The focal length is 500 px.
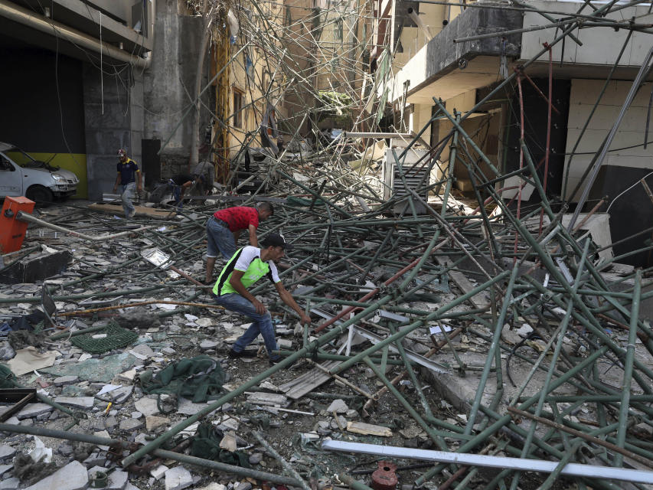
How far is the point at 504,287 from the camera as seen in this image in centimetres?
420

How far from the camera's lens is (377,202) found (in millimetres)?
9898

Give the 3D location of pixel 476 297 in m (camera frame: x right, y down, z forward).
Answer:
(1.74, 0.61, 5.83)

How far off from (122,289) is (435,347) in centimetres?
385

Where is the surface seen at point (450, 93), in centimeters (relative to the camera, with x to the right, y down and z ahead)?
(332, -404, 1343)

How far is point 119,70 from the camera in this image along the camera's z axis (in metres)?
13.0

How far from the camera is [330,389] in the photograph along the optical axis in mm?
3955

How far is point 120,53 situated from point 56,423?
36.1 ft

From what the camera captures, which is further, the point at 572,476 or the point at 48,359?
the point at 48,359

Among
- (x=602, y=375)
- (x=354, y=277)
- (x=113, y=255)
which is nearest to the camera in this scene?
(x=602, y=375)

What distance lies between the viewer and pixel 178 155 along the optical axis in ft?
45.2

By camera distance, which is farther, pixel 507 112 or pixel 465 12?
pixel 507 112

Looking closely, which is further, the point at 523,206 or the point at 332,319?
the point at 523,206

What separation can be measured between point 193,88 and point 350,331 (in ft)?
37.3

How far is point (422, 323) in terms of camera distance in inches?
132

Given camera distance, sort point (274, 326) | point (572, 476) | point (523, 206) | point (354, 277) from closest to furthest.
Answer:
point (572, 476) < point (274, 326) < point (354, 277) < point (523, 206)

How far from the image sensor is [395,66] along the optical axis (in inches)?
643

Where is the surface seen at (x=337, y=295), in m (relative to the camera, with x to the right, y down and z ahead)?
(0.13, 0.58, 5.85)

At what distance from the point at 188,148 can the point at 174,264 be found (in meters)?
7.52

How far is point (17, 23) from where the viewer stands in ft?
30.2

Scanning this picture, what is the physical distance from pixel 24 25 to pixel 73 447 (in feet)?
30.1

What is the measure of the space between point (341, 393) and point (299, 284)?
86.9 inches

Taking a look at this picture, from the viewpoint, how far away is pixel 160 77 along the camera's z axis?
1348 cm
